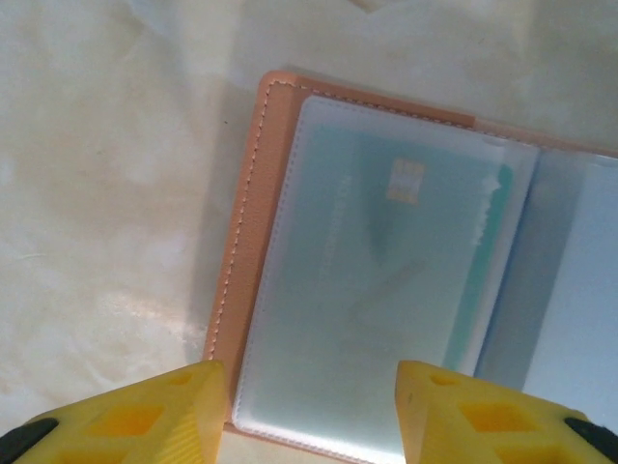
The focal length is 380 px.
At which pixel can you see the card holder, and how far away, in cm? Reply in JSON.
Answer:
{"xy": [243, 242], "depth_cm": 10.7}

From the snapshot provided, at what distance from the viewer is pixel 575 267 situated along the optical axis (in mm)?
98

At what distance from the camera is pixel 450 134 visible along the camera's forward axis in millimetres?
99

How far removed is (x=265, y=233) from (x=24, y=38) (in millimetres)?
91

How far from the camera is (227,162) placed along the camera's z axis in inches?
4.32

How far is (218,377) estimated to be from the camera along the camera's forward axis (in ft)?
0.285

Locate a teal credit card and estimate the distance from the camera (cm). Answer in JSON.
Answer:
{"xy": [386, 261], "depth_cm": 10.1}

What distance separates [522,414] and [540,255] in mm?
47

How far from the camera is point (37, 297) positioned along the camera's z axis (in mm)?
118

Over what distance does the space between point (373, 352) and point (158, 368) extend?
6.7 centimetres

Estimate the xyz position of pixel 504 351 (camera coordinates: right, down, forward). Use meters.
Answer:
(0.053, 0.031, 0.102)

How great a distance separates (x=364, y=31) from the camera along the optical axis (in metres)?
0.103

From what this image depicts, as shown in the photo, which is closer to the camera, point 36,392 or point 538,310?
point 538,310

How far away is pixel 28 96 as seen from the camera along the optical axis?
11.2 cm

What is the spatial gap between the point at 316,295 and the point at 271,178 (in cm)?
3.4

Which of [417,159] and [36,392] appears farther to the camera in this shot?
[36,392]

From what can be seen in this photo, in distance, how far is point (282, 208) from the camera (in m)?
0.103

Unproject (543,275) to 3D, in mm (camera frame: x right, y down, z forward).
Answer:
(61, 10, 99)
